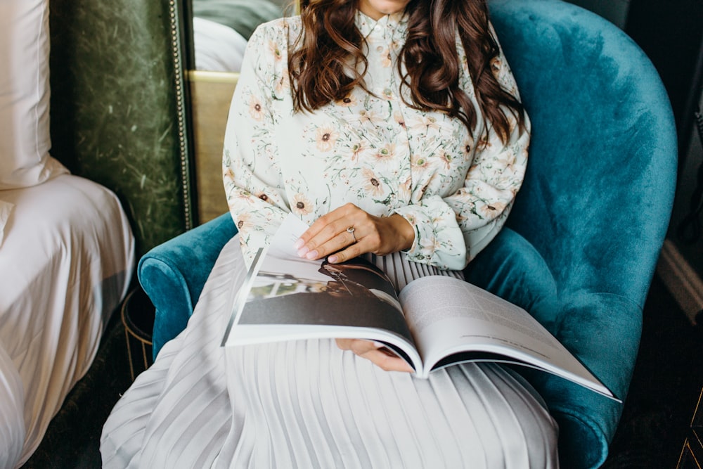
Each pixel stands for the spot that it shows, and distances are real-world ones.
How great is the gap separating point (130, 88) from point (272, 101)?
47cm

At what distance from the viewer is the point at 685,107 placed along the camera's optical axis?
154cm

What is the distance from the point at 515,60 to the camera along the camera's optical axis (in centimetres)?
121

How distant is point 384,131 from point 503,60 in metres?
0.30

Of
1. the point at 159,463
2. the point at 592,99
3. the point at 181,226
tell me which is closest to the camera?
the point at 159,463

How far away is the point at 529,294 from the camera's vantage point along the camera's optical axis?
1107mm

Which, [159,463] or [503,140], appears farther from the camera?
[503,140]

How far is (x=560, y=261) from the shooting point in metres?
1.05

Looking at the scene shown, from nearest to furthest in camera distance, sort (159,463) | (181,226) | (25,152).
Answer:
(159,463)
(25,152)
(181,226)

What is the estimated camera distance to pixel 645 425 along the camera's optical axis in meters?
1.53

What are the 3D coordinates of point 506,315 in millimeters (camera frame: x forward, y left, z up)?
(791, -213, -111)

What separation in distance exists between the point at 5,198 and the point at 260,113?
59 centimetres

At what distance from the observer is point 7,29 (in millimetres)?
1136

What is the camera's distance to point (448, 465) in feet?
2.35

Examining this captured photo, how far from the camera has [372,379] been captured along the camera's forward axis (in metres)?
0.80

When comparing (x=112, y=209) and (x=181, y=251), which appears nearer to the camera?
(x=181, y=251)

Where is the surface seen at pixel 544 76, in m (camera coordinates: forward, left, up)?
(1.14, -0.38, 0.31)

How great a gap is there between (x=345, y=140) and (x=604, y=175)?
17.9 inches

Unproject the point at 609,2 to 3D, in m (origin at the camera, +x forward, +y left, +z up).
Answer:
(1.41, -0.63, 0.57)

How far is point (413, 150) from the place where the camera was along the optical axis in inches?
43.3

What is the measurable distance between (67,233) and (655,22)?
60.1 inches

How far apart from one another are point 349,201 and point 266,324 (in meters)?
0.49

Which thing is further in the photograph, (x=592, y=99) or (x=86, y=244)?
(x=86, y=244)
